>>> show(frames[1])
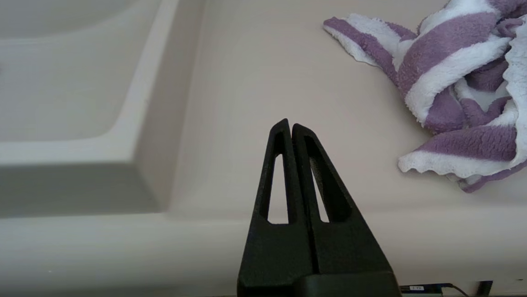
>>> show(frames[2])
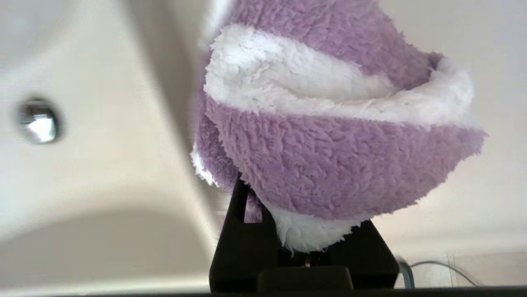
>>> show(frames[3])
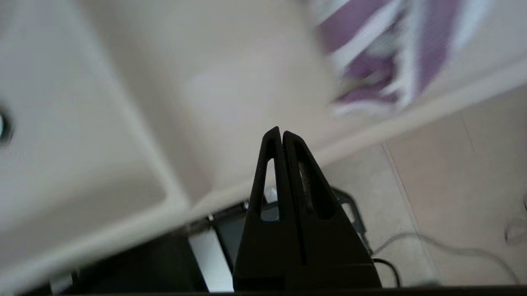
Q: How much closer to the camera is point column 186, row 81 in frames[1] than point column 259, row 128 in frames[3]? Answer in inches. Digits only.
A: 1.7
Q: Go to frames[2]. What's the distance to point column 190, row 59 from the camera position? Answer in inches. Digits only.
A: 9.8
